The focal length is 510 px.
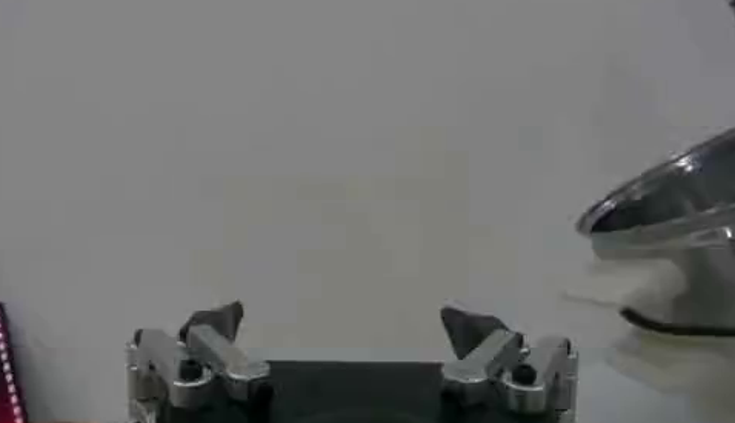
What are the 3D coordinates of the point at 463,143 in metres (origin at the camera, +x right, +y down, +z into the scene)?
(0.125, -0.091, 0.685)

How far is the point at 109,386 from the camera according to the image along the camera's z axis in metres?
0.714

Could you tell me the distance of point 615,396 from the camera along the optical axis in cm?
56.9

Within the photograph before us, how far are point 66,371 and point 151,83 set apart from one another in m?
0.437

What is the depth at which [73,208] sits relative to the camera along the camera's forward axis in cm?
68.3

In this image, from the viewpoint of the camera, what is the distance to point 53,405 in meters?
0.716

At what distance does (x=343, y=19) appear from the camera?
26.00 inches

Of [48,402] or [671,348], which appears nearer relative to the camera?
[671,348]

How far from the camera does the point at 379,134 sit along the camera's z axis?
680 millimetres

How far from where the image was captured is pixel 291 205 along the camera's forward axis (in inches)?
27.11

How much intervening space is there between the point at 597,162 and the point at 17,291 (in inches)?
32.74

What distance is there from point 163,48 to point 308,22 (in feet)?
0.660

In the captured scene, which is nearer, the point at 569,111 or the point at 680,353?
the point at 680,353

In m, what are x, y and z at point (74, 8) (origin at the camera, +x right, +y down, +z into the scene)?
(-0.405, -0.281, 0.650)

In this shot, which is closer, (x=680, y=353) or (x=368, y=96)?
(x=680, y=353)

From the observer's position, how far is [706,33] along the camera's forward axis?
0.682 m

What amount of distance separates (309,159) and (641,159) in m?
0.438

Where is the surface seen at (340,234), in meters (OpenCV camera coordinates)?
(-0.039, 0.031, 0.695)

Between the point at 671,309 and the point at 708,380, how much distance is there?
4.3 cm

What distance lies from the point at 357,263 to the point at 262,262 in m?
0.132

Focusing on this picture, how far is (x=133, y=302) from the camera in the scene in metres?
0.701
